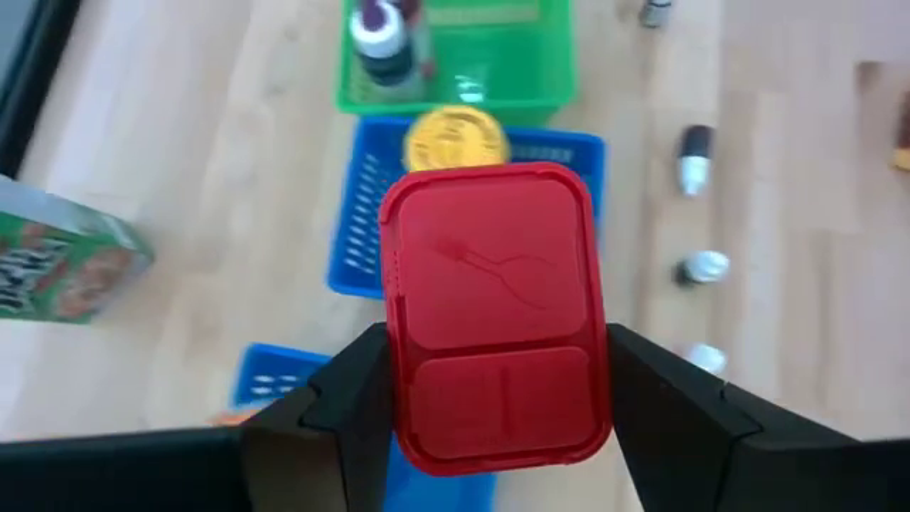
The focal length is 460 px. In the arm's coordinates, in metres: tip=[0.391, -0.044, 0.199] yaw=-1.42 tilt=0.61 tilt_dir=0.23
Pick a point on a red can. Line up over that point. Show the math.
Red can: pixel (495, 313)
Going straight down, the gripper lands at: (501, 341)
Offset right in the picture ≈ -0.001 m
Offset up in the picture ≈ 0.004 m
Picture right, in the arm's axes = (cos(yaw), sin(yaw)) = (cos(-1.42), sin(-1.42)) = (0.150, -0.989)
Picture up, in the arm's axes = (-sin(yaw), cos(yaw)) = (0.989, 0.150)
Move = offset right × picture right + offset up × picture up = -0.001 × (0.150, -0.989) + 0.004 × (0.989, 0.150) = (0.004, 0.002) m
Goal = tip + move = (0.391, -0.044) + (0.004, 0.002) = (0.395, -0.042) m
Distance to move = √(0.004² + 0.002²) = 0.004 m
Lined up already (within 0.02 m)? 0.004 < 0.02, so yes
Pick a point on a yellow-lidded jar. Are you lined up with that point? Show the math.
Yellow-lidded jar: pixel (455, 140)
Going straight down, the gripper lands at: (501, 341)
Offset right in the picture ≈ -0.017 m
Offset up in the picture ≈ 0.104 m
Picture right, in the arm's axes = (cos(yaw), sin(yaw)) = (cos(-1.42), sin(-1.42)) = (0.150, -0.989)
Picture up, in the arm's axes = (-sin(yaw), cos(yaw)) = (0.989, 0.150)
Move = offset right × picture right + offset up × picture up = -0.017 × (0.150, -0.989) + 0.104 × (0.989, 0.150) = (0.100, 0.032) m
Goal = tip + move = (0.391, -0.044) + (0.100, 0.032) = (0.491, -0.012) m
Distance to move = √(0.100² + 0.032²) = 0.105 m
Lined up (within 0.02 m)? 0.105 ≥ 0.02, so no
